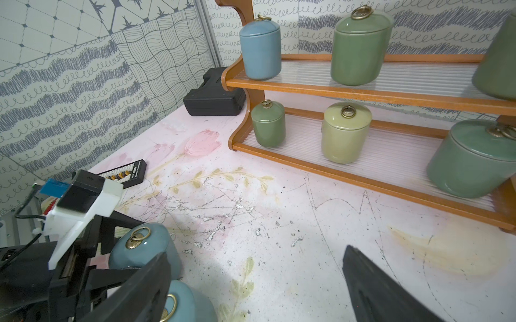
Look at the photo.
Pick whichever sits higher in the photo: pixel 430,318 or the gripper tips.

the gripper tips

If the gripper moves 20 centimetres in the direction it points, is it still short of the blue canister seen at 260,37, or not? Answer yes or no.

yes

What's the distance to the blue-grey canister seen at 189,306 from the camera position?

around 19.6 centimetres

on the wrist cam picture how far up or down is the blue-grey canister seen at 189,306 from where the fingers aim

down by 13.5 centimetres

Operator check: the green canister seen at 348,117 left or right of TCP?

right

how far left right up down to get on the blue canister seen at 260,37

right by 0.6 centimetres, up by 12.1 centimetres

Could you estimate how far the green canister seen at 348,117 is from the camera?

around 31.1 centimetres

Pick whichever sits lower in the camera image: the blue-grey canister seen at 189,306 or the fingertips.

the blue-grey canister seen at 189,306

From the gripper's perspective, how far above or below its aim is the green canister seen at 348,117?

up by 0.6 centimetres

